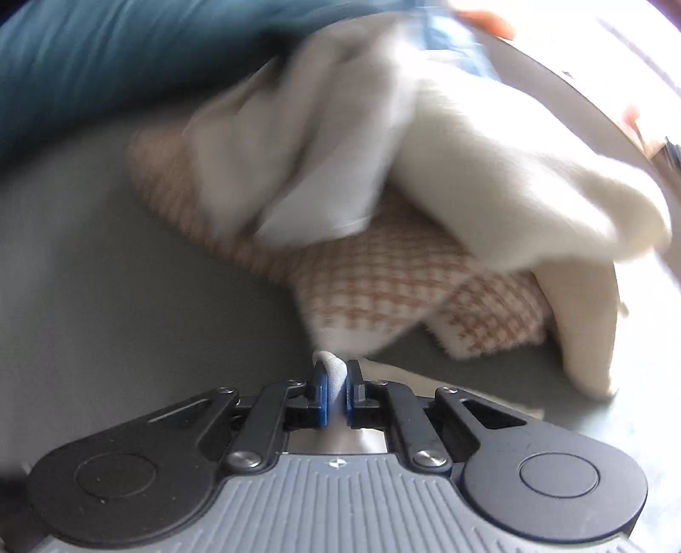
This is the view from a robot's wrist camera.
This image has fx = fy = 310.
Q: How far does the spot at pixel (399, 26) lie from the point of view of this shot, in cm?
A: 15.7 cm.
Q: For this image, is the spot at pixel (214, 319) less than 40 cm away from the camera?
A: Yes.
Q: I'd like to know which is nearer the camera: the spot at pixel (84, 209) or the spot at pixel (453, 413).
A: The spot at pixel (453, 413).
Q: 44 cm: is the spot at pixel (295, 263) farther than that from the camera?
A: No.
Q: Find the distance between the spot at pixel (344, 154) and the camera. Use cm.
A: 14.2 cm.
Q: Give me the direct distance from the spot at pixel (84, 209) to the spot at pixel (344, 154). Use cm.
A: 23.6 cm.
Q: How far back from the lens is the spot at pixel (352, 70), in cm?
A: 15.3 cm.
